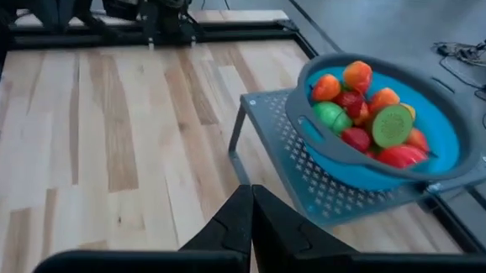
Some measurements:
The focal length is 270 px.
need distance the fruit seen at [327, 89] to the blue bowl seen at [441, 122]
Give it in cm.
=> 14.7
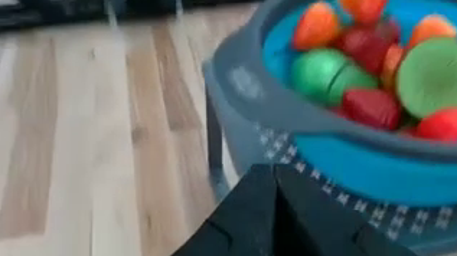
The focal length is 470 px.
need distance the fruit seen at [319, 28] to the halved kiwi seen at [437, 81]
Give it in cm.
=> 8.1
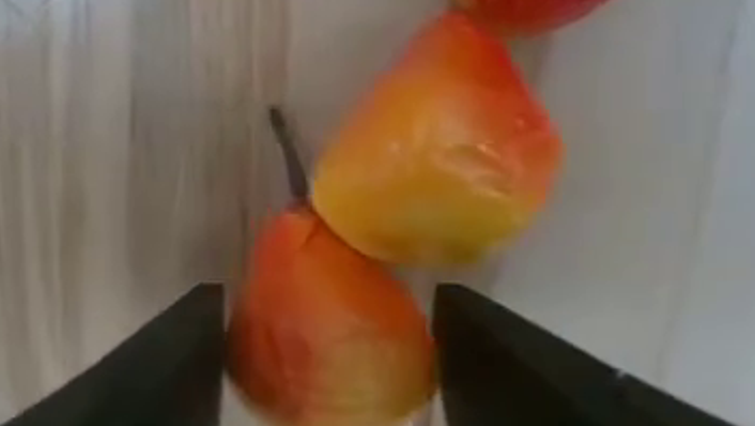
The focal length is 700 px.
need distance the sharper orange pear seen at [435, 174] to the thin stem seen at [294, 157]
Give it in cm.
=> 2.8
